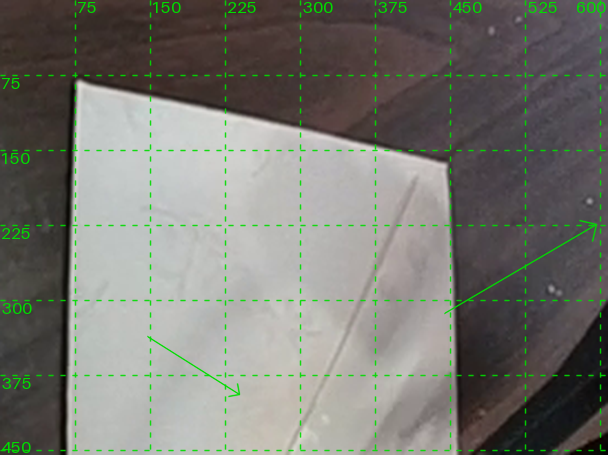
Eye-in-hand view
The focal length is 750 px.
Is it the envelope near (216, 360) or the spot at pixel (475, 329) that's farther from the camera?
The spot at pixel (475, 329) is the farther one.
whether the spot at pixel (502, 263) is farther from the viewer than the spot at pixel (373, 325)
Yes.
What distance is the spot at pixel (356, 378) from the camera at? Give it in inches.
7.0 inches or so.
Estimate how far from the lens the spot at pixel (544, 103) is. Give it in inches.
It's 10.4 inches away.
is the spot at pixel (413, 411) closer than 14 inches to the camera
Yes.
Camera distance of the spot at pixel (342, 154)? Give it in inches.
Roughly 7.4 inches from the viewpoint.
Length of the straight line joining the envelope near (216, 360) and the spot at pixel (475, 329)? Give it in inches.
Somewhere around 3.5 inches.
